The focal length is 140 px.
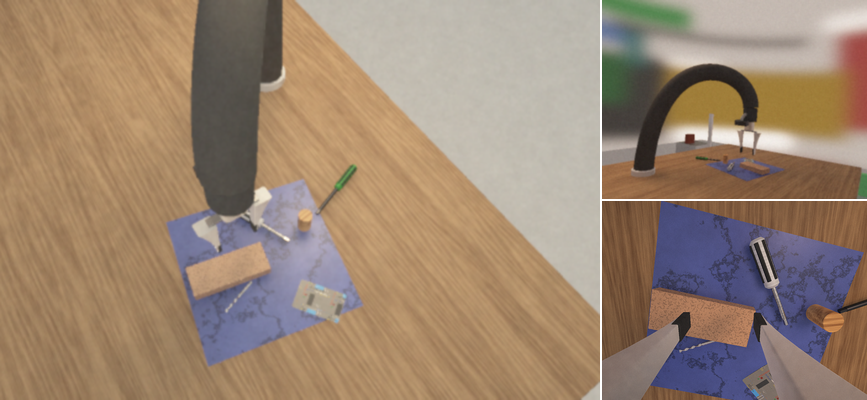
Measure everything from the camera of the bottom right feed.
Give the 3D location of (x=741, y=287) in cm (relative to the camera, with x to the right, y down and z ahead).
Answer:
(1.0, -1.9, 21.0)

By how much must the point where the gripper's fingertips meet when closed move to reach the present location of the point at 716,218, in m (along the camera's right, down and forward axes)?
(-0.012, -0.128, 0.048)

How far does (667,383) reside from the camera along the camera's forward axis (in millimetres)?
243

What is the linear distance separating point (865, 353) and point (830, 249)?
184 millimetres

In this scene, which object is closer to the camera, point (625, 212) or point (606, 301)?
point (625, 212)

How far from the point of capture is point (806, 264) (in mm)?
204

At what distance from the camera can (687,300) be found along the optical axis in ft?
0.626

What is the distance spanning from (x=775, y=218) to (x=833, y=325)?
158 millimetres

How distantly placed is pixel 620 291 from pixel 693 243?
12.9 centimetres

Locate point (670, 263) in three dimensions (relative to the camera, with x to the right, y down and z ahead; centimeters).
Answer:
(-9.1, -5.2, 20.1)

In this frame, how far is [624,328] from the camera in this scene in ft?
0.728

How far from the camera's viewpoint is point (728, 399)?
0.253 metres

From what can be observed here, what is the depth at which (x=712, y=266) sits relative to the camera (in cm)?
20.3

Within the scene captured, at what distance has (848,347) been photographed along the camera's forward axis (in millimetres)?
235

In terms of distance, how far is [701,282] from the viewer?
0.208m

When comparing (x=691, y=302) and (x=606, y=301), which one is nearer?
(x=691, y=302)

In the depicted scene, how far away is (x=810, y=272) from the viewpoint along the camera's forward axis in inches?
8.13

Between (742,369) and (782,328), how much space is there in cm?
9.6

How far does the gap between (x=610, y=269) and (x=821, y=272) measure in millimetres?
302

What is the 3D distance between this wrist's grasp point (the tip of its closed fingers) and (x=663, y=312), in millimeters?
99

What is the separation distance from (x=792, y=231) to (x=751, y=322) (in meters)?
0.138

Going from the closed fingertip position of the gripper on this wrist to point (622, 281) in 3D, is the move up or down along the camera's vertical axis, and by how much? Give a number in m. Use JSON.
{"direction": "up", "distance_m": 0.047}

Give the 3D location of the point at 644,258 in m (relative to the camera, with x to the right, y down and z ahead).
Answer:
(-0.127, -0.058, 0.200)
